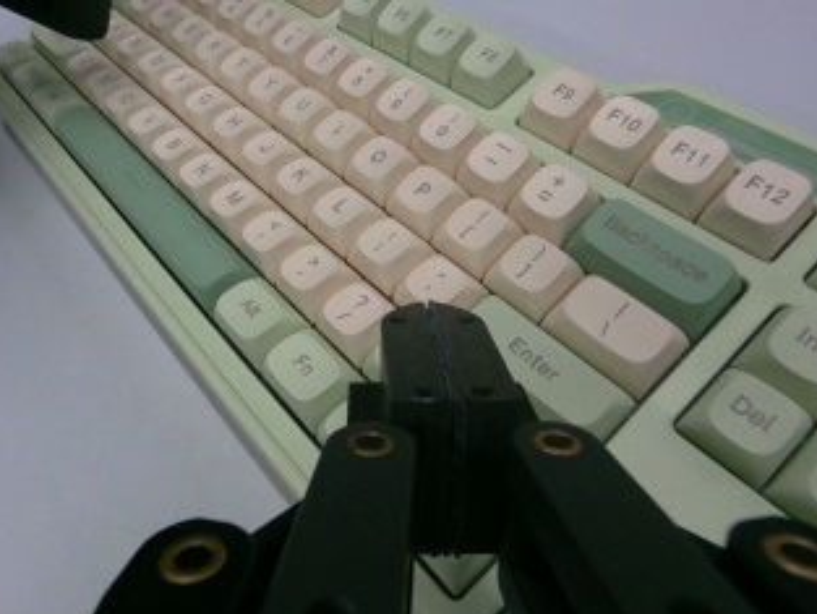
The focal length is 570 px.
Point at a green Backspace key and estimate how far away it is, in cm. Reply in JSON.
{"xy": [653, 259], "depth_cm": 12.7}
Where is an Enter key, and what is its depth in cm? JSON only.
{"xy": [536, 361], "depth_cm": 12.5}
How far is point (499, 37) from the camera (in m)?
0.170
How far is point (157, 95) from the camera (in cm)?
21.1
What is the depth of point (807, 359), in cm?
11.0
